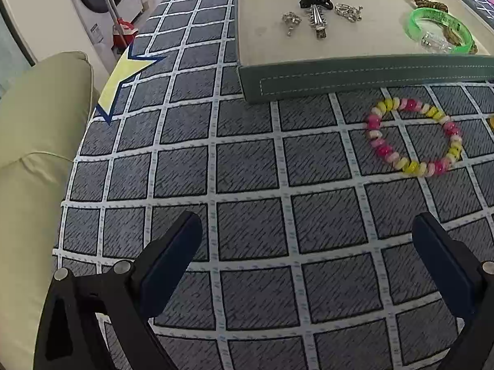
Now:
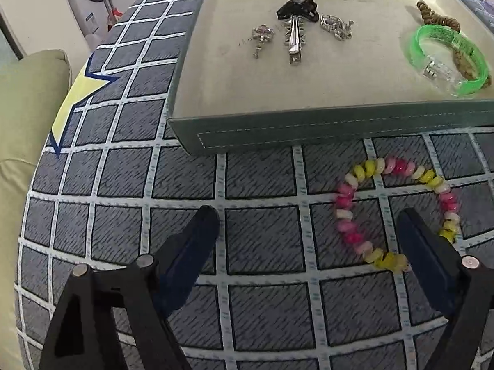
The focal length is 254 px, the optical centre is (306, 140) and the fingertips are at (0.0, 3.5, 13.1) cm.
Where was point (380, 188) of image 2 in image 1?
[398, 120]
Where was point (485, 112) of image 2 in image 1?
[472, 67]
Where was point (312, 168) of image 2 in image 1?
[345, 107]
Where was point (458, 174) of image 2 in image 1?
[456, 113]
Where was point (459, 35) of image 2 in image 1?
[447, 15]
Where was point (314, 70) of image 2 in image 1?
[337, 42]
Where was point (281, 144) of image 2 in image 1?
[321, 91]
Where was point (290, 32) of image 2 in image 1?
[313, 16]
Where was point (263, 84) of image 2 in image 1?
[299, 53]
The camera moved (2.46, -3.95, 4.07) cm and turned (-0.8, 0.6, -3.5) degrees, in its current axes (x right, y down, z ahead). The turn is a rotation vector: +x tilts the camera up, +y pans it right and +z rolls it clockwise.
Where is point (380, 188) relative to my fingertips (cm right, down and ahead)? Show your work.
In image 1: (398, 120)
Lens distortion: small
Without the rotation = (398, 120) rotated by (0.8, -0.6, 3.5) degrees = (396, 122)
Disparity in y = 122 - 188 = -66 px
Pixels from centre = 122 - 140 = -18 px
Depth = (focal length · move down - pixels from centre · move ahead) / disparity = (254 · (-3.95) - (-18) · 4.07) / (-66) = (-1003.3 - (-73.26)) / (-66) = -930.04 / (-66) = 14.1 cm
Right of the camera ≈ 4.3 cm
Down from the camera ≈ 2.8 cm
From the fingertips = (right, down, depth) - fingertips = (4.3, 2.8, 14.1) - (0.0, 3.5, 13.1) = (4.3, -0.7, 1.0) cm
Between the fingers? maybe
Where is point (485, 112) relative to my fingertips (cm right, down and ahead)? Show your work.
In image 1: (472, 67)
Lens distortion: too large to triangulate
Depth ≈ 14.7 cm
Right of the camera ≈ 12.8 cm
Down from the camera ≈ -2.0 cm
From the fingertips = (right, down, depth) - fingertips = (12.8, -2.0, 14.7) - (0.0, 3.5, 13.1) = (12.8, -5.5, 1.6) cm
Between the fingers? no
